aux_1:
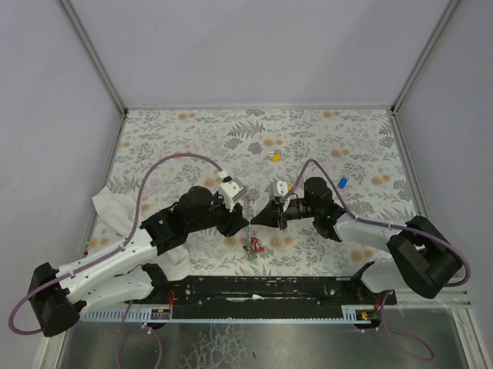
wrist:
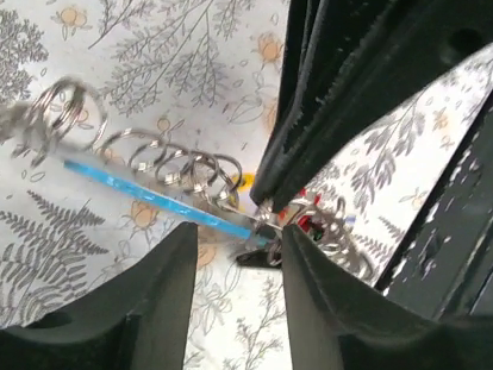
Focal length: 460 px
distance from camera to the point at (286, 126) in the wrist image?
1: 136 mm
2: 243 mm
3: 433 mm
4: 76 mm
1
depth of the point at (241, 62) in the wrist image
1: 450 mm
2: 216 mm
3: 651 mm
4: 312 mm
4
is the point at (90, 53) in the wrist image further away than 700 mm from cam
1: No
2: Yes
1
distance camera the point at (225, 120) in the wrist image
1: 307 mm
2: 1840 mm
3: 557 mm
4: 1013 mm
1
